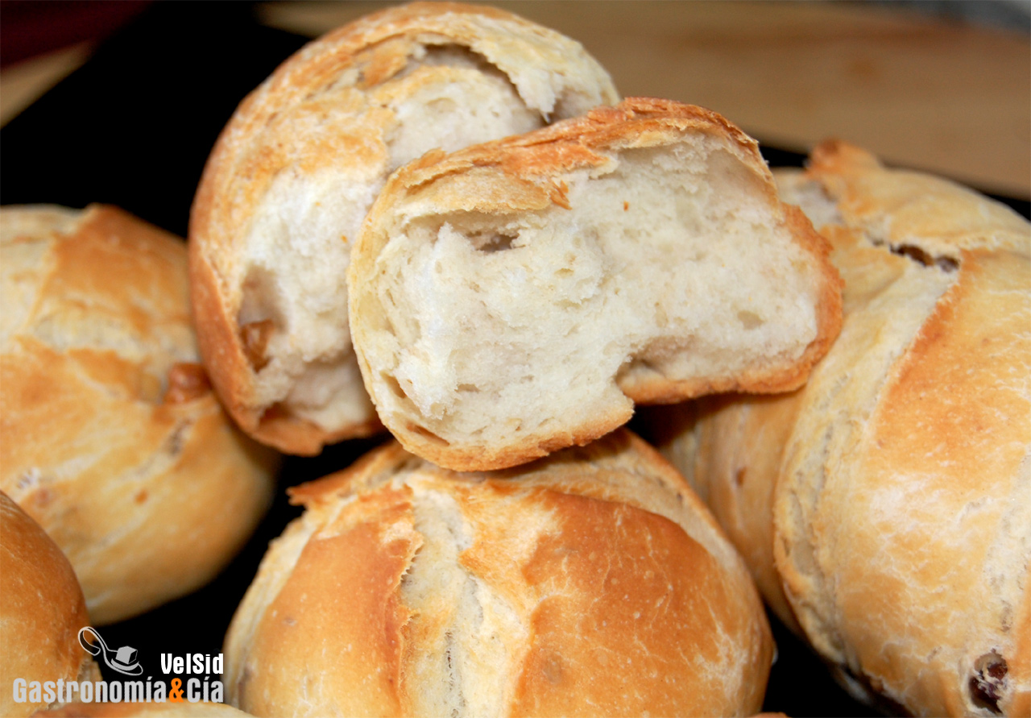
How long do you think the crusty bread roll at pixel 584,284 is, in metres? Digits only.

0.068

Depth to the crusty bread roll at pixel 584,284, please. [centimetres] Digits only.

19.5

